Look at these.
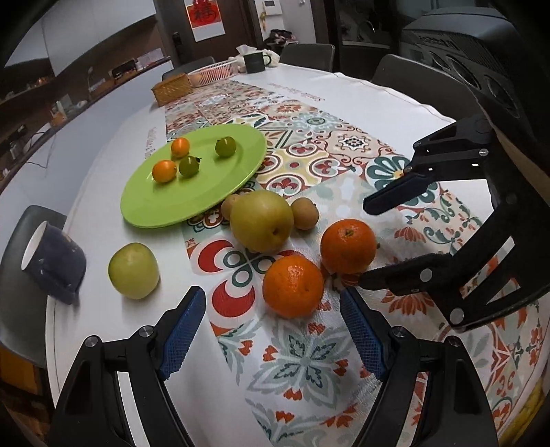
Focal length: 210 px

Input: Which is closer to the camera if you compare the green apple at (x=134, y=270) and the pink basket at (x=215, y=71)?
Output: The green apple.
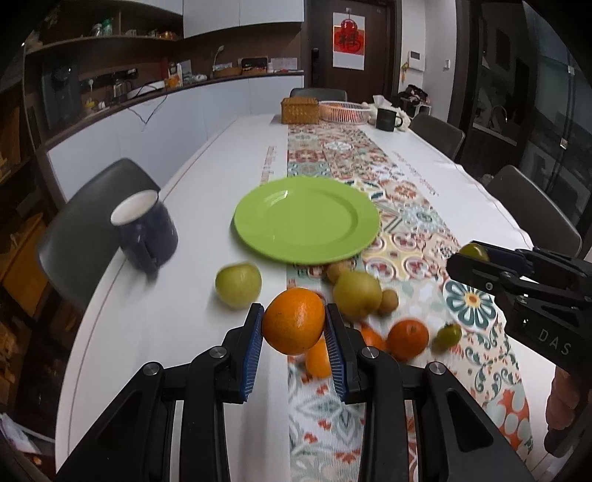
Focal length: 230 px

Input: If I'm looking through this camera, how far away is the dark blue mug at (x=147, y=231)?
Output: 9.6 inches.
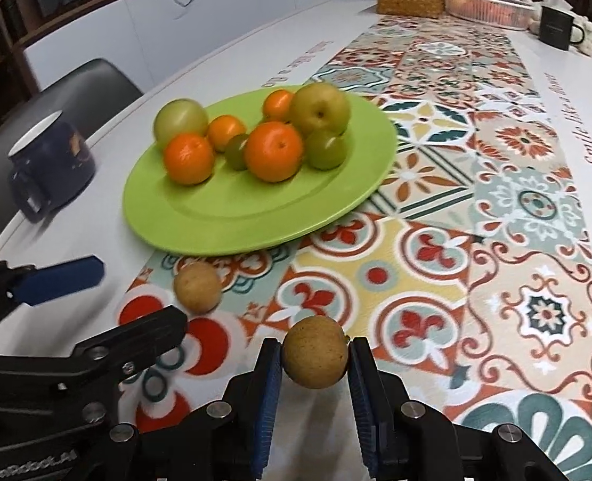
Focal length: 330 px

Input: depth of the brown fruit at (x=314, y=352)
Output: 4.1 inches.
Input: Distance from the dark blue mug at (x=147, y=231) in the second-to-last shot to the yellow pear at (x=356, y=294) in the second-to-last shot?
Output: 10.1 inches.
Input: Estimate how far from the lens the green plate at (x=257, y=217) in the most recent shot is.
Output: 7.9 inches.
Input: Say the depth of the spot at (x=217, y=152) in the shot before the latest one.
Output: 24.0 inches.
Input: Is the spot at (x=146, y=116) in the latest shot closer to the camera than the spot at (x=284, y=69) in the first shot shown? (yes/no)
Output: Yes.
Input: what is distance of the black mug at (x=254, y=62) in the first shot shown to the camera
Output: 26.8 inches.
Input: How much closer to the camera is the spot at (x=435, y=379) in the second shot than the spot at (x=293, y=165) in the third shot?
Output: 6.2 inches.
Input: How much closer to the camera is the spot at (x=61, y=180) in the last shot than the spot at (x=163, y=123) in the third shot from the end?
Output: 8.0 inches.
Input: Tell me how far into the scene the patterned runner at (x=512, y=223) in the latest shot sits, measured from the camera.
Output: 7.1 inches.
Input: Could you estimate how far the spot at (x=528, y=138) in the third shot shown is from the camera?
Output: 9.3 inches.
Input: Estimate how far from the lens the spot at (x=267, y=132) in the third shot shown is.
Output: 8.3 inches.
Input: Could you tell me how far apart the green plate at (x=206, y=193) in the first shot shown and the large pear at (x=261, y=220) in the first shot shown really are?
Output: 4.2 inches.
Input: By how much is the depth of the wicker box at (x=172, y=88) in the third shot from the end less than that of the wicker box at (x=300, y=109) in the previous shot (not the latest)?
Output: 6.3 inches.
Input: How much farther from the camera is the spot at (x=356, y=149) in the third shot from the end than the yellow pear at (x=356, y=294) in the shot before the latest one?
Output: 1.8 inches.
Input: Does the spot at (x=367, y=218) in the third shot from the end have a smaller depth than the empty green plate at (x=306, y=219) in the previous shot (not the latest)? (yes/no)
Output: Yes.
